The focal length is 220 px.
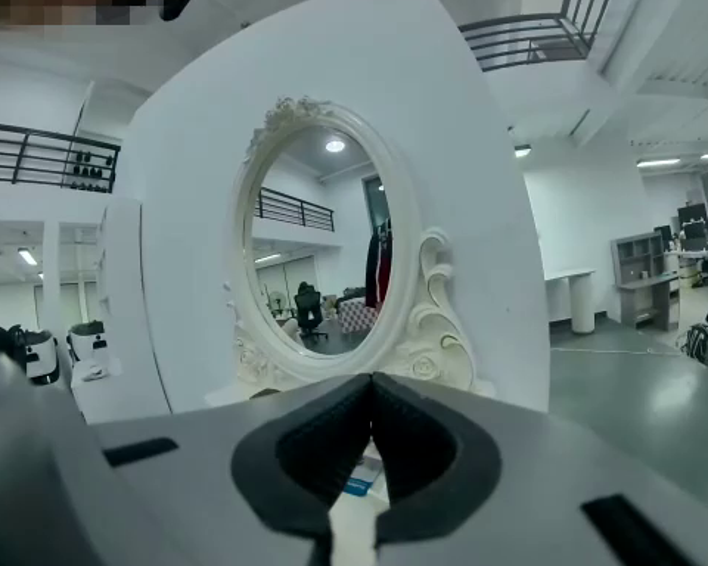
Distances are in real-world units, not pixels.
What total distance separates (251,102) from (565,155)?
138.35 inches

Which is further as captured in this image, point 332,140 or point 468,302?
point 332,140

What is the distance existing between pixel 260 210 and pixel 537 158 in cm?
332.6

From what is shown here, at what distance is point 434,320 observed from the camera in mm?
364

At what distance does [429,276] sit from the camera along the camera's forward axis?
0.357 metres

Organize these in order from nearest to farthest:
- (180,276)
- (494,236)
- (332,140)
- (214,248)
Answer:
(494,236) < (332,140) < (214,248) < (180,276)

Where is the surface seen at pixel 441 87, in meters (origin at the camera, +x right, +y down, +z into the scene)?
(0.173, -0.399, 0.336)

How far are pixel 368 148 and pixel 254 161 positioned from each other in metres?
0.343

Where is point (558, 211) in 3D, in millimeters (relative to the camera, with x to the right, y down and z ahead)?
(2562, -877, 2053)

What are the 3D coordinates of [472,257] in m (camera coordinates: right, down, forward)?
(0.209, -0.044, 0.357)

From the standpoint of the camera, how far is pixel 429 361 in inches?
14.18

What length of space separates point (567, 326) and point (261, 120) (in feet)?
11.570

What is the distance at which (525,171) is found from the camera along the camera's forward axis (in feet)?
7.142

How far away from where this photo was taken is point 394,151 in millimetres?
373

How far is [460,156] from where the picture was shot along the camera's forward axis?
0.344m

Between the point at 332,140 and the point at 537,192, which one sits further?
the point at 537,192

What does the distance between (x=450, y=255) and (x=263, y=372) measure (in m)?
0.564

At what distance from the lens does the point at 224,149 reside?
1.983ft

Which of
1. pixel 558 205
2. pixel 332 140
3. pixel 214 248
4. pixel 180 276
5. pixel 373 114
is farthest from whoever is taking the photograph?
pixel 558 205

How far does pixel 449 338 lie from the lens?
0.355 metres

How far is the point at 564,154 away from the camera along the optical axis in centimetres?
188.3

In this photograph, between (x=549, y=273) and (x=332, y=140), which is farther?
(x=549, y=273)

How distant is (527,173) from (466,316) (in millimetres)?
3077
